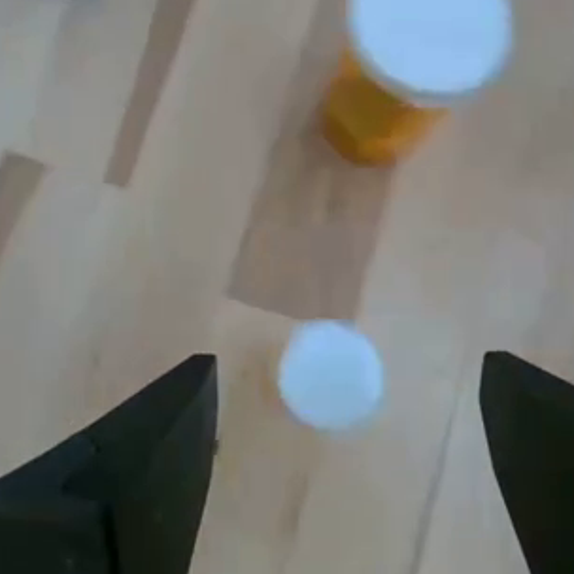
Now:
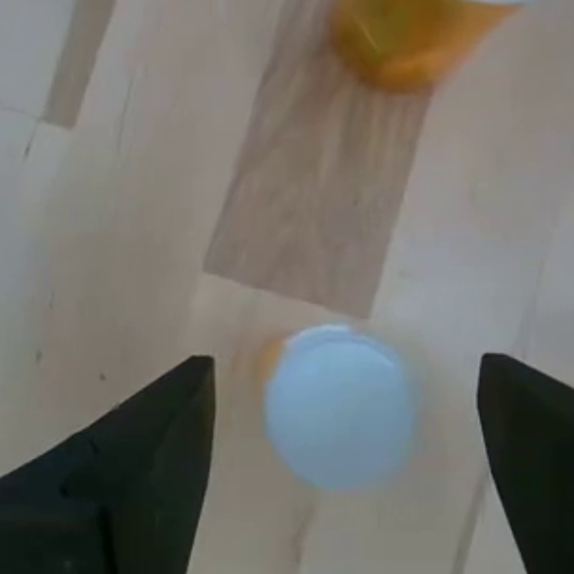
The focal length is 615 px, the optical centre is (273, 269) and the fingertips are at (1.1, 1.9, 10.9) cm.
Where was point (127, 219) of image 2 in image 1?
[166, 257]
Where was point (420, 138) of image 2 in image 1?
[388, 199]
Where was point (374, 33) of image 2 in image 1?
[350, 122]
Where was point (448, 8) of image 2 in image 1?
[399, 108]
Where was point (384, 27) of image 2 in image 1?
[356, 119]
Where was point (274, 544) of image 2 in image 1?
[276, 513]
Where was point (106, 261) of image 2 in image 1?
[150, 288]
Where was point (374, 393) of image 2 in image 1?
[361, 382]
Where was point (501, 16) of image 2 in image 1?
[437, 115]
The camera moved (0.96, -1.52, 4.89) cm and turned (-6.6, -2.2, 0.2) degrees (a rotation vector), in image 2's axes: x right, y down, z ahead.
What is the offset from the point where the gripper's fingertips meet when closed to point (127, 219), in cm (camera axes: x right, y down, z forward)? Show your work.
In image 1: (166, 257)
Lens distortion: small
With the camera's turn undone = (166, 257) rotated by (6.6, 2.2, -0.2) degrees = (189, 186)
Shift in x = 189 - 127 = 62 px
Pixels from centre = 189 - 273 = -84 px
Depth = (focal length * move right - pixels from centre * move ahead) / shift = (615 * 0.96 - (-84) * 4.89) / 62 = (590.4 - (-410.76)) / 62 = 1001.16 / 62 = 16.1 cm
Right of the camera = (x - centre x) * depth / focal length = (127 - 273) * 16.1 / 615 = -3.8 cm
Down from the camera = (y - centre y) * depth / focal length = (219 - 269) * 16.1 / 615 = -1.3 cm
From the fingertips = (right, down, depth) - fingertips = (-3.8, -1.3, 16.1) - (1.1, 1.9, 10.9) = (-4.9, -3.2, 5.2) cm
Would closing now pinch that exact spot? no
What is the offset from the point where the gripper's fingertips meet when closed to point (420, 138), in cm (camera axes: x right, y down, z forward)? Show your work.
In image 1: (388, 199)
Lens distortion: small
With the camera's turn undone = (388, 199) rotated by (6.6, 2.2, -0.2) degrees = (415, 125)
Shift in y = 125 - 138 = -13 px
Pixels from centre = 125 - 269 = -144 px
Depth = (focal length * move down - pixels from centre * move ahead) / shift = (615 * (-1.52) - (-144) * 4.89) / (-13) = (-934.8 - (-704.16)) / (-13) = -230.64 / (-13) = 17.7 cm
Right of the camera = (x - centre x) * depth / focal length = (420 - 273) * 17.7 / 615 = 4.2 cm
Down from the camera = (y - centre y) * depth / focal length = (138 - 269) * 17.7 / 615 = -3.8 cm
From the fingertips = (right, down, depth) - fingertips = (4.2, -3.8, 17.7) - (1.1, 1.9, 10.9) = (3.1, -5.7, 6.8) cm
Would closing now pinch that exact spot? no
